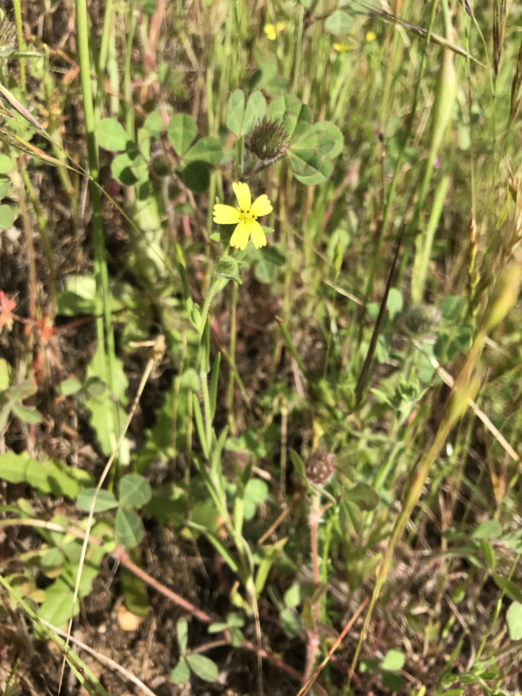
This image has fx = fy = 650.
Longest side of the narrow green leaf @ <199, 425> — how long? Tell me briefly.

Somewhere around 1.8 cm.

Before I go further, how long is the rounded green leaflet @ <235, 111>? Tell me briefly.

Best guess, 1.2 cm.

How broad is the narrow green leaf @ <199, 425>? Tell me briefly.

Roughly 0.2 cm.

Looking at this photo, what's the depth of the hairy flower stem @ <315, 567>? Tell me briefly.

19.1 cm or so.

